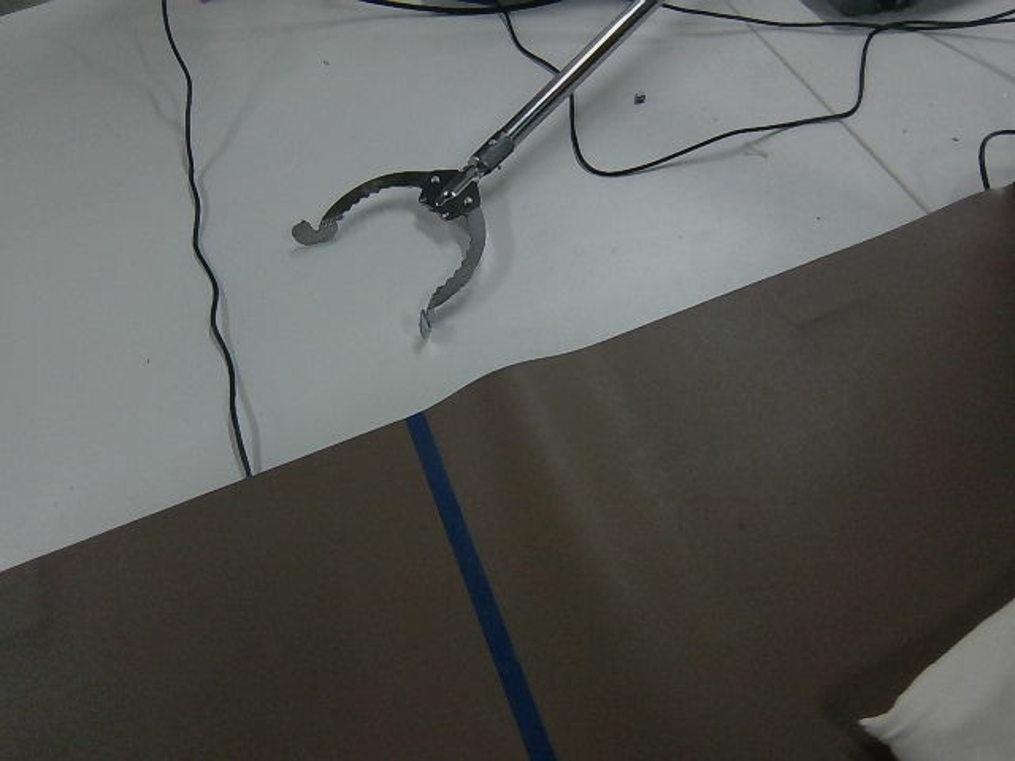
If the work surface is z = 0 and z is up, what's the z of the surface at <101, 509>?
~0.0 inches
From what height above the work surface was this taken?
~17.1 inches
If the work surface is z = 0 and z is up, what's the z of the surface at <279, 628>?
~4.1 inches
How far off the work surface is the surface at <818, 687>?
~4.1 inches
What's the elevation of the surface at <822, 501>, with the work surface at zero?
~4.1 inches
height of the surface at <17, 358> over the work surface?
~0.0 inches
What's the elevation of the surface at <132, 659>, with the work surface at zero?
~4.1 inches
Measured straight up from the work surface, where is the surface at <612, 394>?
~4.1 inches
